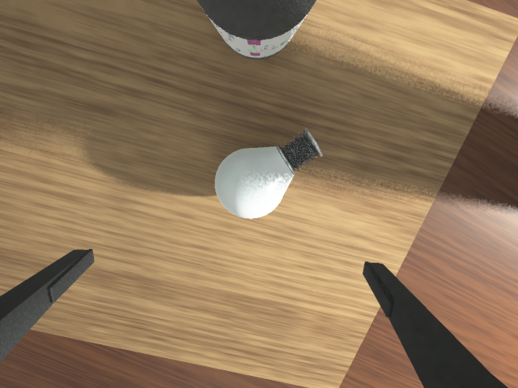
- How far the fingers are from the bulb? (Unit: cm) Roughly is fine.
- 10 cm.
- From the tips of the fingers, how far forward along the approach axis is point (354, 134)? (Unit: cm) Roughly is fine.
- 15 cm.
- In the camera's picture, would you move the gripper up or down to point at point (494, 328)?
- Down.
- Give me the in-plane correction for aiming the gripper at point (354, 134). (Unit: cm) Roughly is fine.
- Right by 9 cm and up by 3 cm.
- Fingertips to point (307, 183): how far? (Unit: cm) Roughly is fine.
- 16 cm.
